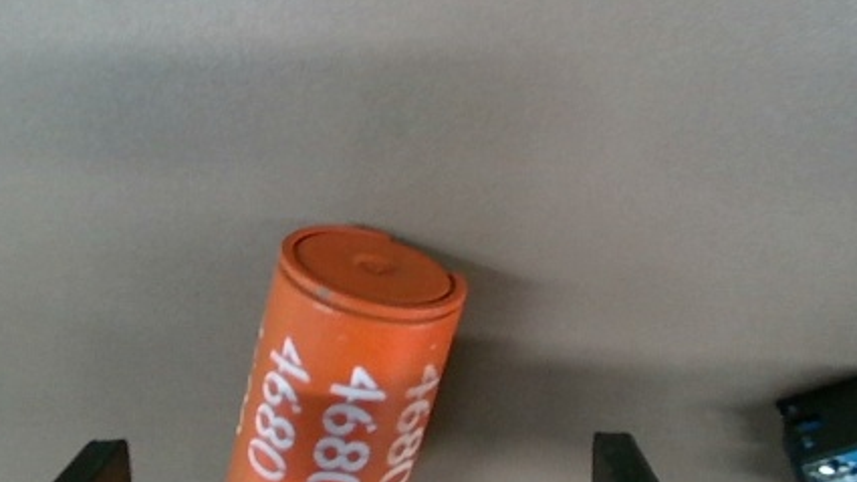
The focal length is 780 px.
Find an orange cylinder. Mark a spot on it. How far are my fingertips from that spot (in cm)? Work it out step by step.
Where the fingertips would meet: pixel (366, 453), depth: about 16.4 cm
Orange cylinder: pixel (361, 309), depth: about 16.7 cm
Forward = object depth - fingertip depth = 16.7 - 16.4 = 0.3 cm
Right of the fingertips: about -0.1 cm
Down from the fingertips: about -3.0 cm
Total distance = sqrt(forward^2 + right^2 + down^2) = sqrt(0.3^2 + (-0.1)^2 + (-3.0)^2) = 3.0 cm
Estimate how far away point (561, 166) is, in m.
0.192
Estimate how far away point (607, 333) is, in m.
0.197
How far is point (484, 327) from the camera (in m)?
0.204
